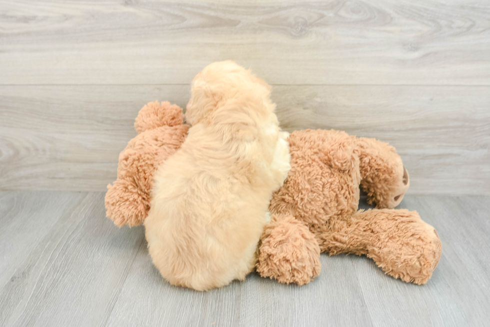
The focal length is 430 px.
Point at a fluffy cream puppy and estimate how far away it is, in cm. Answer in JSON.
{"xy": [218, 181], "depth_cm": 50.9}
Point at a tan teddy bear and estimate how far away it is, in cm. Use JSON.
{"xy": [300, 199], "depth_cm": 58.2}
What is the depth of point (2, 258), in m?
0.620
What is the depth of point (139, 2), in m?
0.621
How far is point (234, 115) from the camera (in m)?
0.510
